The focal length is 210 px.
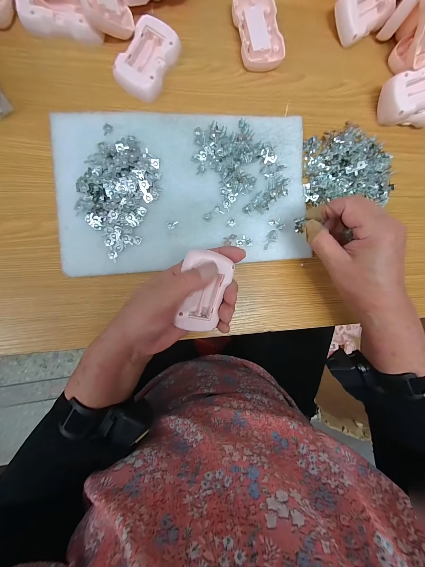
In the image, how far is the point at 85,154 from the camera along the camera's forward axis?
0.245m

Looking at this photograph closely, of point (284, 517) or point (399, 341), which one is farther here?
point (399, 341)

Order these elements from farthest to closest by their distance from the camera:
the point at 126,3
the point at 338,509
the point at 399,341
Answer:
1. the point at 126,3
2. the point at 399,341
3. the point at 338,509

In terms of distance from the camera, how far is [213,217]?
0.880 feet

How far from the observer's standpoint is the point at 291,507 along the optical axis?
170 mm

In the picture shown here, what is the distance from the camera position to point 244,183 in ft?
0.894

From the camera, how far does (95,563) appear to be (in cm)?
16.4

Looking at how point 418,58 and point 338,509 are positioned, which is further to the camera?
point 418,58

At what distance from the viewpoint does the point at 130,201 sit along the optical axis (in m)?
0.252

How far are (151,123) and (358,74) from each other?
0.311 meters

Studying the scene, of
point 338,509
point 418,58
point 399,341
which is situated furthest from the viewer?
point 418,58

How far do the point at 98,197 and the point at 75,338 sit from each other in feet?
0.554

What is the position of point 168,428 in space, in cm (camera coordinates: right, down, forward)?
(-5.4, 17.7, 26.1)

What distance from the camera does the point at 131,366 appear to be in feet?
0.747

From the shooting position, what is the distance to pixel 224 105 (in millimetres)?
281

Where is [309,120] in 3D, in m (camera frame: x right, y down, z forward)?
(0.134, -0.225, 0.295)

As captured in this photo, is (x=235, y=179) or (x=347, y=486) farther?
(x=235, y=179)

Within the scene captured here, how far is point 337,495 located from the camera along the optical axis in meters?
0.180

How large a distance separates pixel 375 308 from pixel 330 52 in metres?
0.361

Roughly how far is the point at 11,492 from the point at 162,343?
9.43 inches

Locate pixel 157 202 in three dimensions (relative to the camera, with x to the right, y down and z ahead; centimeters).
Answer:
(-6.7, -9.8, 25.9)

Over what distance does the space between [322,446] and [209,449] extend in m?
0.114

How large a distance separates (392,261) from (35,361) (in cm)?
134.6
